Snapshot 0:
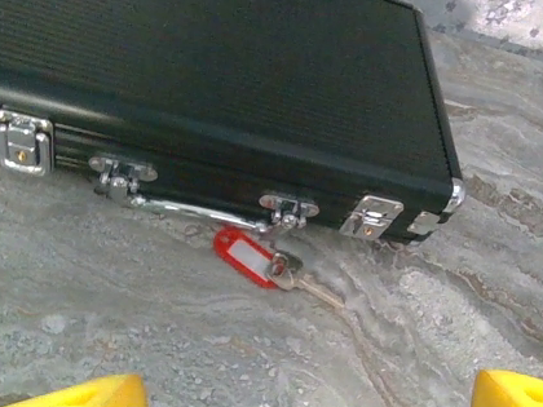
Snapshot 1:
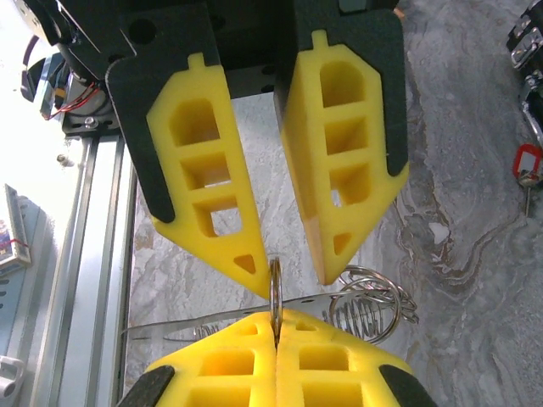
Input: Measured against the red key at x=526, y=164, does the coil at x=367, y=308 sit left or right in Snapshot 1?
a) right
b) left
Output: b)
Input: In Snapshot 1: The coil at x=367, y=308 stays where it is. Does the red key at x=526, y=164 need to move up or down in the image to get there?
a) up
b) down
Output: b)
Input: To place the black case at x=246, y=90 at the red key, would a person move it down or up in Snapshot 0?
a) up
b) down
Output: b)
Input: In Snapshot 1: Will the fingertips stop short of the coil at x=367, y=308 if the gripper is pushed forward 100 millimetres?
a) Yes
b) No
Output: a)
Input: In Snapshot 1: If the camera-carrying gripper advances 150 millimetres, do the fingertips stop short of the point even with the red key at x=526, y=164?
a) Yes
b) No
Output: a)
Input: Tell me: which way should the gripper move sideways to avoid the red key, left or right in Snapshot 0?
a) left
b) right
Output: b)
